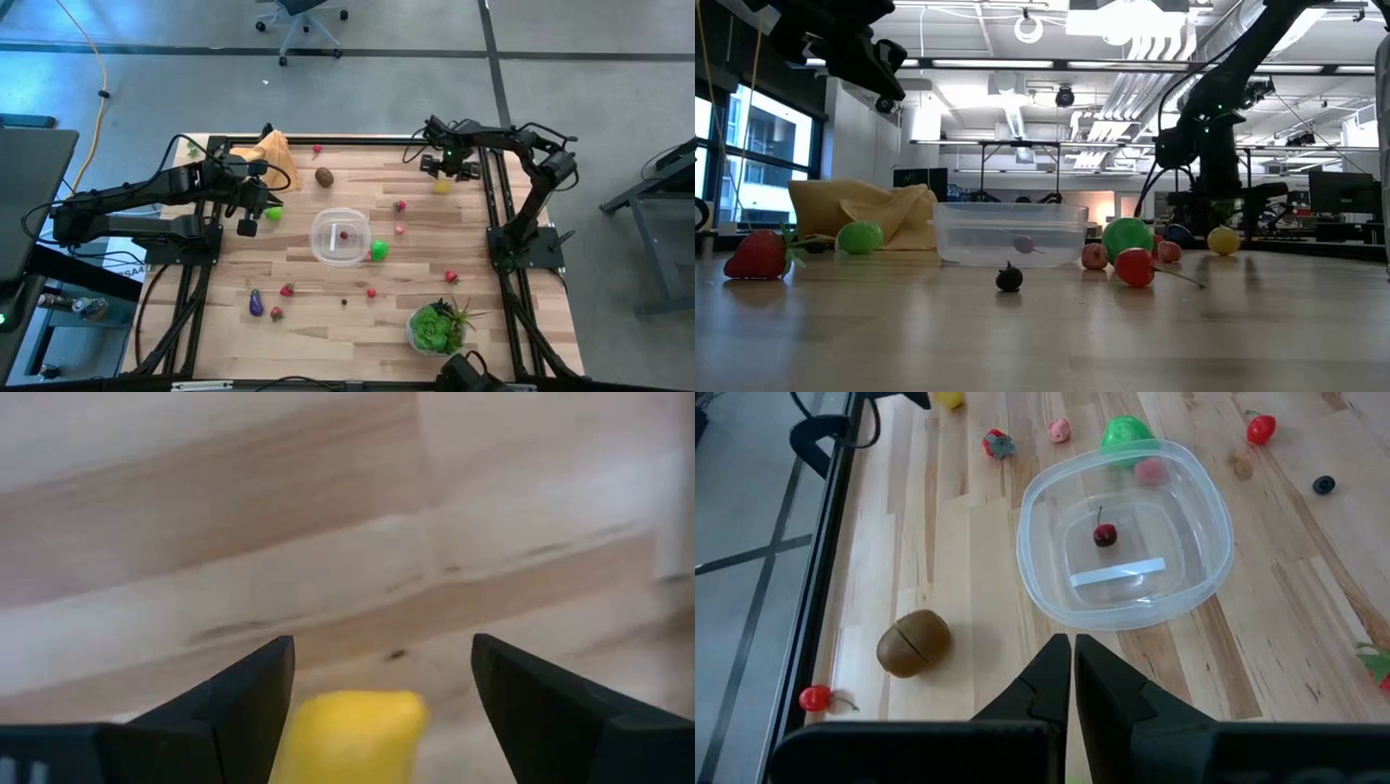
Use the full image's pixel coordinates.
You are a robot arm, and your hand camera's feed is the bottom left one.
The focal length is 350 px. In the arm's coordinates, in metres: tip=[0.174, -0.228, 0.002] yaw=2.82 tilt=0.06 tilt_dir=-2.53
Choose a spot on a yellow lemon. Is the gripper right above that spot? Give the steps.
Yellow lemon: at (350, 735)
Where the gripper would land: (383, 630)
Gap right in the picture ≈ -0.011 m
Gap up in the picture ≈ -0.040 m
Picture right, in the arm's axes = (cos(yaw), sin(yaw)) = (cos(2.82), sin(2.82)) = (-0.949, 0.316)
Picture up, in the arm's axes = (-sin(yaw), cos(yaw)) = (-0.316, -0.949)
Move = gap right · picture right + gap up · picture up = -0.011 · (-0.949, 0.316) + (-0.040) · (-0.316, -0.949) = (0.023, 0.034) m
New position = tip + move = (0.174, -0.228) + (0.023, 0.034) = (0.197, -0.194) m
Distance to move = √(0.023² + 0.034²) = 0.041 m
Lined up (within 0.02 m)? 0.041 ≥ 0.02, so no
